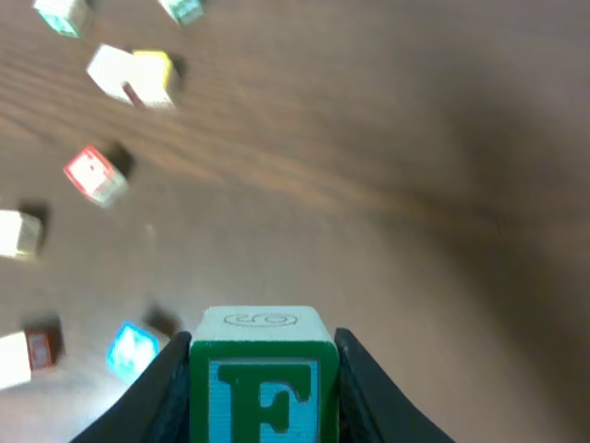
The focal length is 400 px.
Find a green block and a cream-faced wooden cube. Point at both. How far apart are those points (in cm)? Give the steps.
Green block: at (264, 361), depth ≈ 7.8 cm
Cream-faced wooden cube: at (10, 235), depth ≈ 30.9 cm
Offset across the image ≈ 19.4 cm
Depth offset = 30.9 − 7.8 = 23.1 cm
Straight-line distance = √(offset across the image² + depth offset²) = √(19.4² + 23.1²) = 30.2 cm
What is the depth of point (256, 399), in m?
0.08
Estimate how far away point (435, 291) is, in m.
0.30
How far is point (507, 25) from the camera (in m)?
0.34
